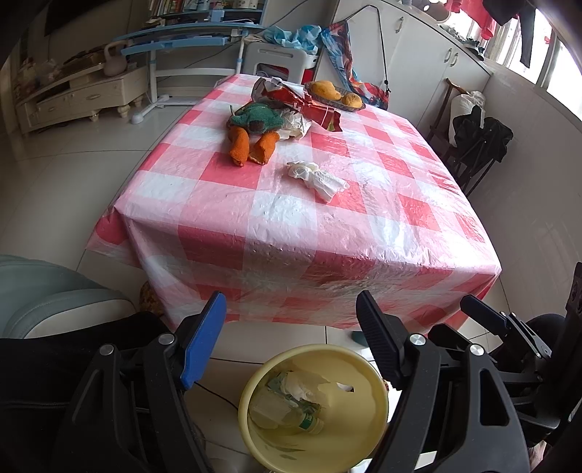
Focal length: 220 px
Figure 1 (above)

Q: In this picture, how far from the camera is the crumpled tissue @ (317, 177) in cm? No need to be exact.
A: 21
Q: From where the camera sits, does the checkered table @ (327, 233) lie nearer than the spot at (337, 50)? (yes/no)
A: yes
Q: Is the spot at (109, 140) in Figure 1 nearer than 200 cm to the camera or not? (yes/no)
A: yes
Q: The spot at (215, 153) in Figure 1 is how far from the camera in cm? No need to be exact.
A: 23
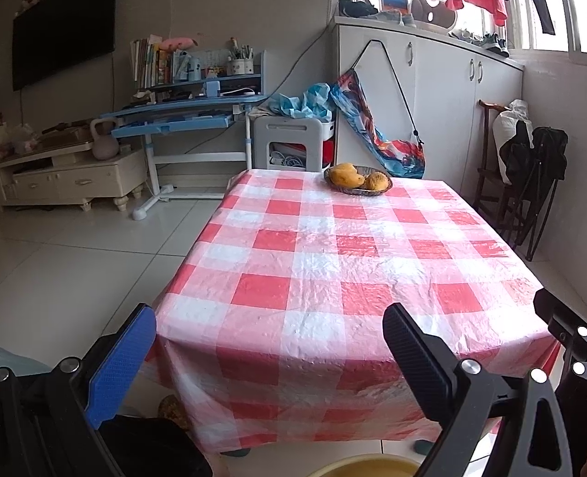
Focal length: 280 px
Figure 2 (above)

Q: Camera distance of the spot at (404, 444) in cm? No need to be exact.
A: 47
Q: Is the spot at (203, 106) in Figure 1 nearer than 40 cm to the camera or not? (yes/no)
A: yes
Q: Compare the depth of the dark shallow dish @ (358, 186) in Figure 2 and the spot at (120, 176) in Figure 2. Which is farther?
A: spot at (120, 176) in Figure 2
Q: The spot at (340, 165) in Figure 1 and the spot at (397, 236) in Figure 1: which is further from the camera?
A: spot at (340, 165) in Figure 1
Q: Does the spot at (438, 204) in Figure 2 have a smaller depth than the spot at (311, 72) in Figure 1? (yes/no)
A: yes
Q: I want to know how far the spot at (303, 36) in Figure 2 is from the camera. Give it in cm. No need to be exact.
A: 126
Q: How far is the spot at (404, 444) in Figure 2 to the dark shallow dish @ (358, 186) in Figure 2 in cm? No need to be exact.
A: 58
